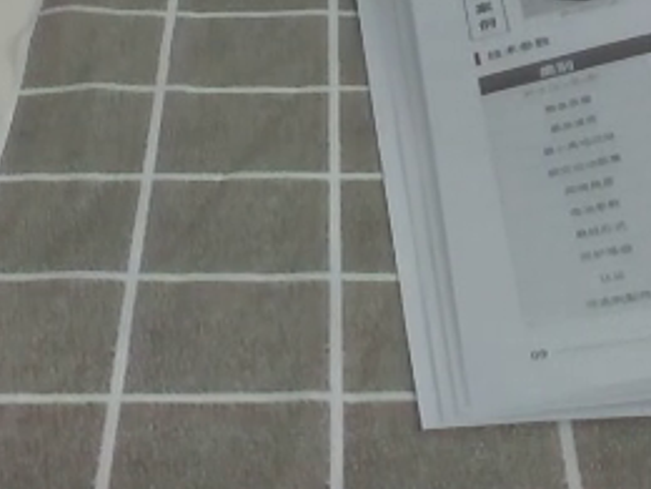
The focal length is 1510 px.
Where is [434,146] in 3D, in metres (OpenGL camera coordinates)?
(0.029, 0.026, -0.402)

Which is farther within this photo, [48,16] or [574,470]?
[48,16]

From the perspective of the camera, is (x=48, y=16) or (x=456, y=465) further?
(x=48, y=16)

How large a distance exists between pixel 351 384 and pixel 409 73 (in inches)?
4.87

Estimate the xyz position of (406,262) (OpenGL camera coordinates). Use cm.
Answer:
(2.0, -0.4, -36.8)

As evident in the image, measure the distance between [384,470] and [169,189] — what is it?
10.9cm

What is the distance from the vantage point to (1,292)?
36.1 cm

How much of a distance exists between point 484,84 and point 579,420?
122 millimetres

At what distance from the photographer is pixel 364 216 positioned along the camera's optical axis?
38.2cm

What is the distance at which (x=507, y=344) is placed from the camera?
34.6cm

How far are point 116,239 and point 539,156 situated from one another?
0.112 metres

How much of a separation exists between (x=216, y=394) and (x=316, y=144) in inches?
3.74

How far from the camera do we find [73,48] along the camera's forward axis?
440 mm

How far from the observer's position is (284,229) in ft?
1.239

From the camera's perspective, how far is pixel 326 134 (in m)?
0.408

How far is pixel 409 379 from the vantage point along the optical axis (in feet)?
1.109

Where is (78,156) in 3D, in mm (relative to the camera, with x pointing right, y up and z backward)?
(-66, 23, -402)

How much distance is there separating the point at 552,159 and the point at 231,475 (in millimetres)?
129

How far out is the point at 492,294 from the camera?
1.178 ft

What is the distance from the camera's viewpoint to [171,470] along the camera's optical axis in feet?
1.044
